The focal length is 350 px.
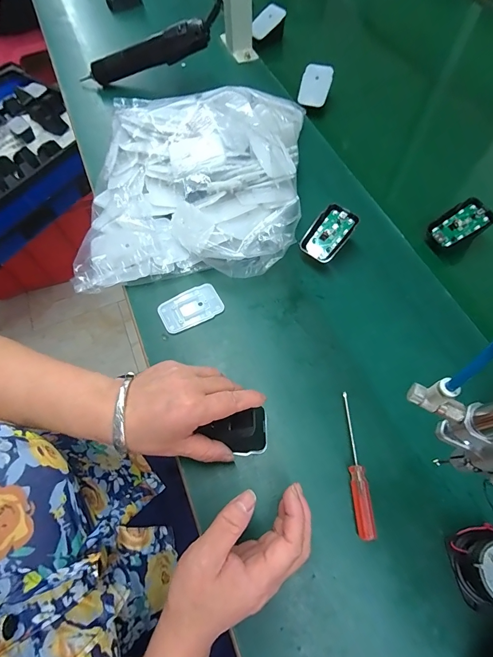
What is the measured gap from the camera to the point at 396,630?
0.894 feet

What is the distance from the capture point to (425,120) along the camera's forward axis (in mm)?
939

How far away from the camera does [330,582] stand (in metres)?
0.288

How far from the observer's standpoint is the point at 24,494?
0.733 feet

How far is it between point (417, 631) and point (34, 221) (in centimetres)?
105.4

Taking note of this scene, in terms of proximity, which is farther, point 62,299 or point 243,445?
point 62,299

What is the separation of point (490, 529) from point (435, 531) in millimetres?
44

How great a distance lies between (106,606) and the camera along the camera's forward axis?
230 mm

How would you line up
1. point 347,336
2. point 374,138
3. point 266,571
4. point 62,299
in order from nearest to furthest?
1. point 266,571
2. point 347,336
3. point 374,138
4. point 62,299

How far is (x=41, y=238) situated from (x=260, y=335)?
1156mm

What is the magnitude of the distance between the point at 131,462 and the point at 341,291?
1.012ft

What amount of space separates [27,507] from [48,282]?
51.45 inches

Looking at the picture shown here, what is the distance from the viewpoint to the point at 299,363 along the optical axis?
0.370m

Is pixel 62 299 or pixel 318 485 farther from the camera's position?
pixel 62 299

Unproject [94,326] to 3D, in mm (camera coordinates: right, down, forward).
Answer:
(-545, -9, 1242)

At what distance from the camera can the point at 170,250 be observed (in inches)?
16.28

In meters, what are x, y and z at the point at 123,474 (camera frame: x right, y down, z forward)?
(-0.126, 0.149, 0.354)

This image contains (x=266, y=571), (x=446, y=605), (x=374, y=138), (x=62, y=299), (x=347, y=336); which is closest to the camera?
(x=266, y=571)

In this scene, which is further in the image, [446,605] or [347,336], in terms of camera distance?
[347,336]

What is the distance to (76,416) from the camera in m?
0.269

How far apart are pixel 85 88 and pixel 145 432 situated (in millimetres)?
608

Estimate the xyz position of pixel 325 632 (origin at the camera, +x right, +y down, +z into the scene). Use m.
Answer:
(0.063, 0.241, 0.274)

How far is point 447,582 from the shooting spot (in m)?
0.285
